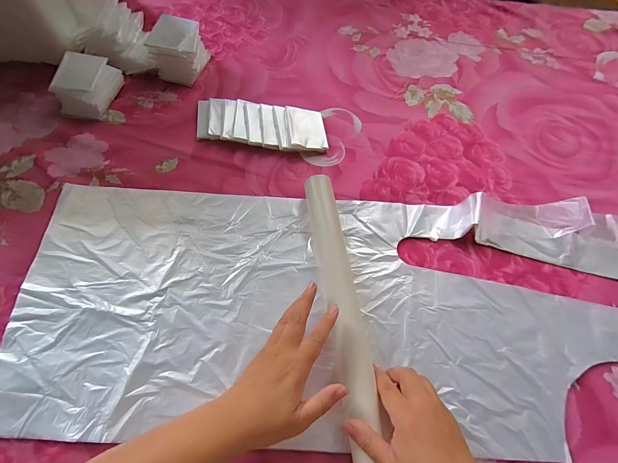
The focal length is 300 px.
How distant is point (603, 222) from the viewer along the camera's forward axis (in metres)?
0.438

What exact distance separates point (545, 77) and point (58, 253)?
86.0 cm

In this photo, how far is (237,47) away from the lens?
0.581 m

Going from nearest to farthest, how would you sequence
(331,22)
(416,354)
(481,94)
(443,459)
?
(443,459) < (416,354) < (481,94) < (331,22)

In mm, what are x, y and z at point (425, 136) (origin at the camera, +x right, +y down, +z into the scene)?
(196, -160, 503)

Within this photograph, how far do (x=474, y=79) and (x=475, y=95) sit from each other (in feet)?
0.146

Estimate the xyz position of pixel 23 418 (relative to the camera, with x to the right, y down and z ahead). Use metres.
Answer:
(-0.296, 0.194, 0.309)

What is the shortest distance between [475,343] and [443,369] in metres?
0.053

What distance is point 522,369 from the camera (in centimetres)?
34.8

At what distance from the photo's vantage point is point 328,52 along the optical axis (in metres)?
0.581

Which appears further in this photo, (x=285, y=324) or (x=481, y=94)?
(x=481, y=94)

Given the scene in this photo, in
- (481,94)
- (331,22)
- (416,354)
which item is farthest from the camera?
(331,22)

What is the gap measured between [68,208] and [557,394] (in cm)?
65.1

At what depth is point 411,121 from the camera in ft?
1.685

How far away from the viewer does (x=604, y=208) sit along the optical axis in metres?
0.452

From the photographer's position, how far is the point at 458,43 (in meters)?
0.610

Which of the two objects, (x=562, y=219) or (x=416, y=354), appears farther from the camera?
(x=562, y=219)

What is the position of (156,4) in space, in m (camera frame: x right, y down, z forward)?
(-0.312, -0.464, 0.608)

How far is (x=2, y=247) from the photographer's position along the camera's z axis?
1.257 ft

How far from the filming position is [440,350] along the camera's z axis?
35.5 centimetres

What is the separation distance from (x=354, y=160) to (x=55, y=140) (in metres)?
0.468

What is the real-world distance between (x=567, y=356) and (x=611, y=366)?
0.056 m

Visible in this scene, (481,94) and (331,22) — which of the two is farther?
(331,22)
